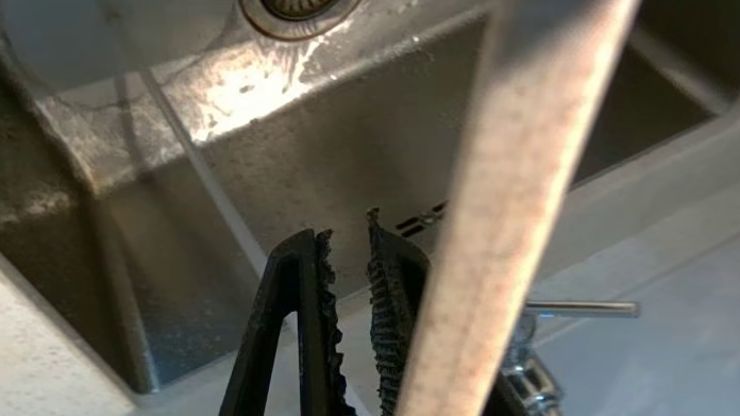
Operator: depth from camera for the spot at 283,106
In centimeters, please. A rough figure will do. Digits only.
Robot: 61
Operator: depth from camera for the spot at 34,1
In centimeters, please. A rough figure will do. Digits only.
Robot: 46
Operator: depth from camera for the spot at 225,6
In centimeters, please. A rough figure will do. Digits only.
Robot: 53
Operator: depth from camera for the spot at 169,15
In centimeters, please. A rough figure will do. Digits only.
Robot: 51
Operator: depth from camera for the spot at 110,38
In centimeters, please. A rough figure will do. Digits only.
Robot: 50
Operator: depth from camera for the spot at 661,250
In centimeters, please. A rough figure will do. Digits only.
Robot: 61
